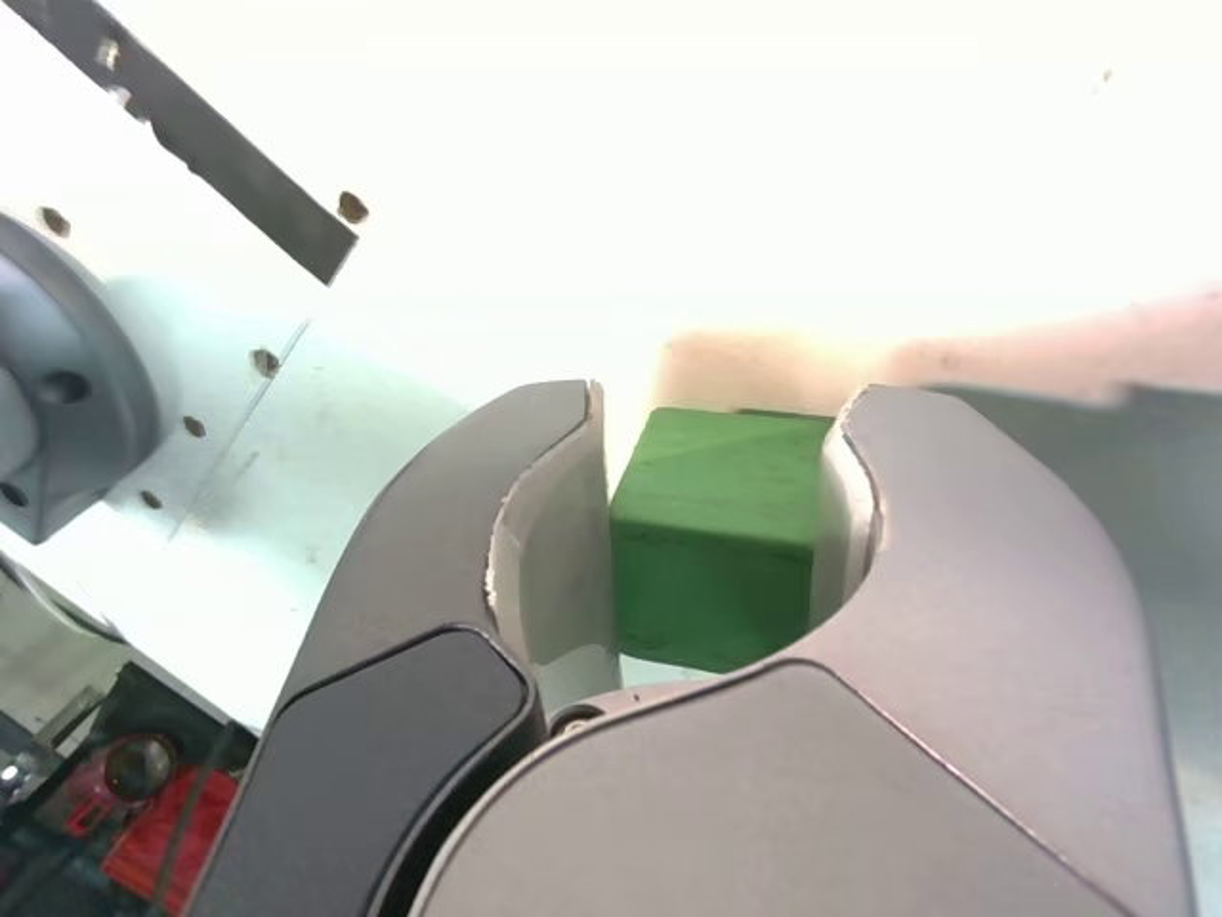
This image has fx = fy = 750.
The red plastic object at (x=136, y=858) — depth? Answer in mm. Approximately 1315 mm.
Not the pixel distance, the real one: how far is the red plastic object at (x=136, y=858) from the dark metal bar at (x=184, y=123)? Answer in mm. Approximately 1569 mm.
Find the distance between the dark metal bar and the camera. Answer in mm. Approximately 176 mm.
